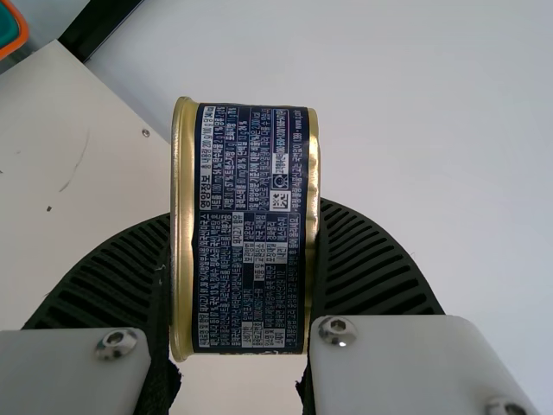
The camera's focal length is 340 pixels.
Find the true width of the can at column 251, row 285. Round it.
roughly 5 cm
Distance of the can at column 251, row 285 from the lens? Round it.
Depth: 11 cm.
